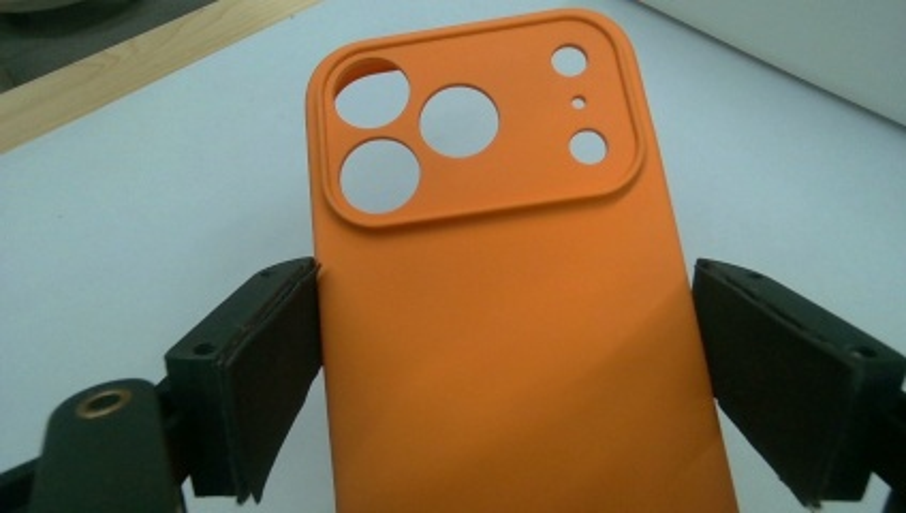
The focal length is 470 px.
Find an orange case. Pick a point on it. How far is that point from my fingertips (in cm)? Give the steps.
Where the fingertips would meet: pixel (493, 287), depth ≈ 11.4 cm
Orange case: pixel (520, 400), depth ≈ 8.3 cm
Ahead = object depth - fingertip depth = 8.3 - 11.4 = -3.1 cm
Right of the fingertips ≈ 0.2 cm
Down from the fingertips ≈ 1.8 cm
Distance = √(ahead² + right² + down²) = √((-3.1)² + 0.2² + 1.8²) = 3.6 cm
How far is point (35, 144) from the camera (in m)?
0.262
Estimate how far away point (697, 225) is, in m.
0.218
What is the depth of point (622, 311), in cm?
8.4
